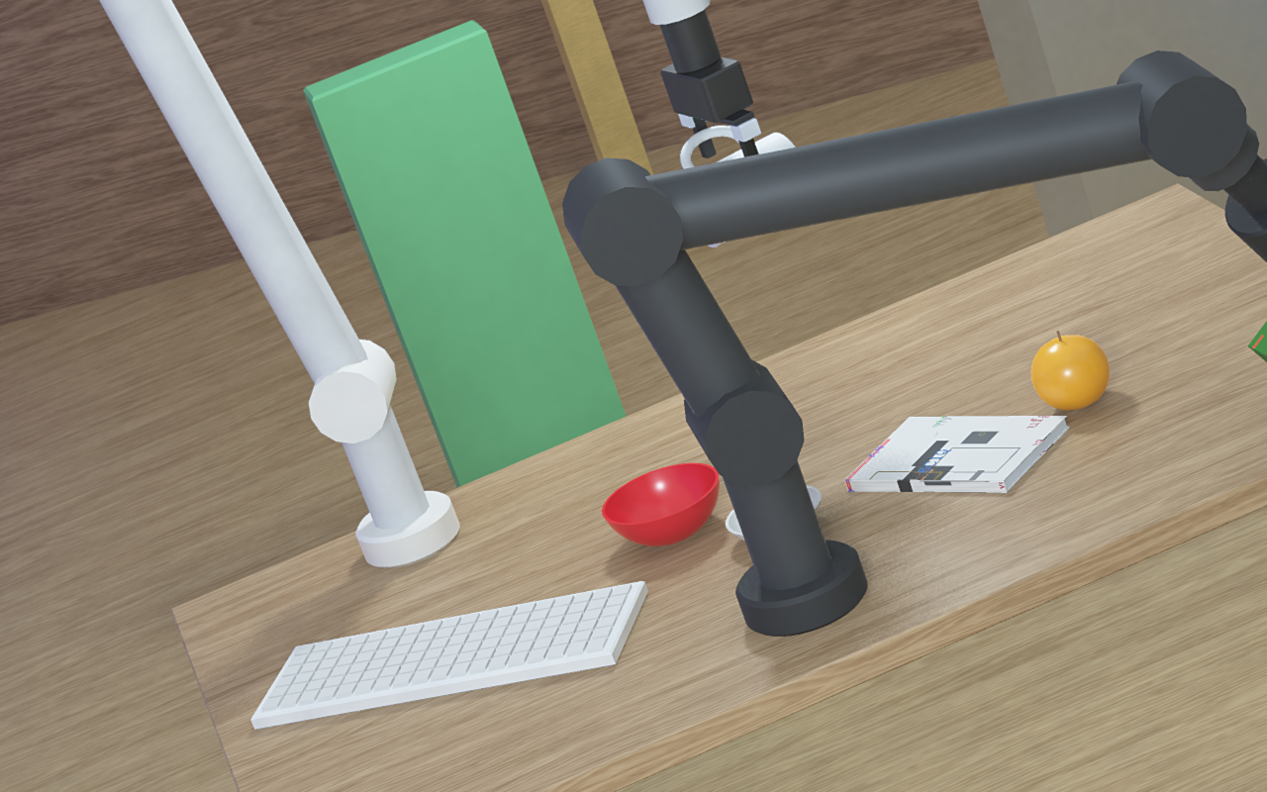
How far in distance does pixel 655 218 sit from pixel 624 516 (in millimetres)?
506

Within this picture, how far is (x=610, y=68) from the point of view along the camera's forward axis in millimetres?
5508

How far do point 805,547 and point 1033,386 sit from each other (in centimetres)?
35.4

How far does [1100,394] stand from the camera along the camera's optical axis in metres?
3.090

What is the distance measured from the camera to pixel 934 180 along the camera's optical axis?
274.3 cm

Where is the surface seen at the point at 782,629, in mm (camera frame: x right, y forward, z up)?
(128, 2877, -200)

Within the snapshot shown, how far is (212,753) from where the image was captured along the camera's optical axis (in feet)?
14.729

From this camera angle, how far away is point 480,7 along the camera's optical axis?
242.09 inches

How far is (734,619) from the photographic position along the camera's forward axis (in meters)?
2.947

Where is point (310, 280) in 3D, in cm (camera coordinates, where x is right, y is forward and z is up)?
(-30.9, 320.4, 11.0)

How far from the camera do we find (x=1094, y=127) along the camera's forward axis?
2731 mm

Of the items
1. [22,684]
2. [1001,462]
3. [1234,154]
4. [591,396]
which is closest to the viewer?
[1234,154]

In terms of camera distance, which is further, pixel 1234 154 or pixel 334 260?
pixel 334 260

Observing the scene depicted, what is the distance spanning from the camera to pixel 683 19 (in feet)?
10.115

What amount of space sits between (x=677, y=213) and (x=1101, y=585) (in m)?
1.509

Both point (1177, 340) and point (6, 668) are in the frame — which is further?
point (6, 668)

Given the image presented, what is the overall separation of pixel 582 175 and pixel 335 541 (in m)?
0.741
